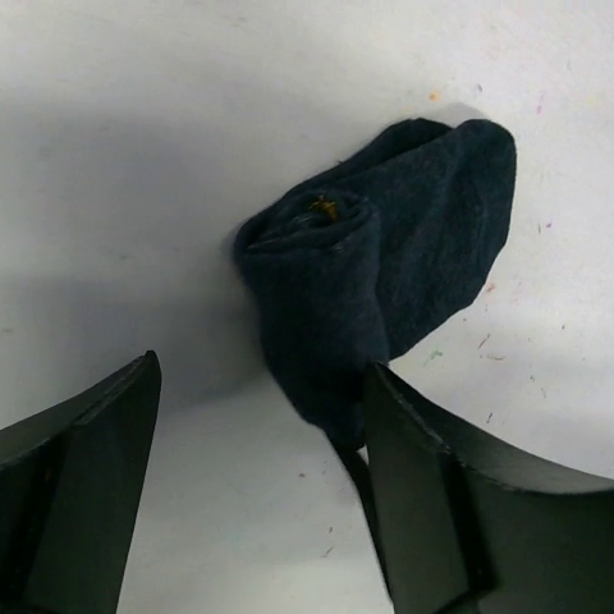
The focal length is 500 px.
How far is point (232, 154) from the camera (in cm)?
14.6
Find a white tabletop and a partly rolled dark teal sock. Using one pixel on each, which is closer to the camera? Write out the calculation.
White tabletop: pixel (53, 166), depth ≈ 12.6 cm
Partly rolled dark teal sock: pixel (385, 269), depth ≈ 17.5 cm
Compare the depths: 12.6 < 17.5
Closer to the camera: white tabletop
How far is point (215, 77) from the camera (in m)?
0.136
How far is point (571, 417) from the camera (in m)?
0.309
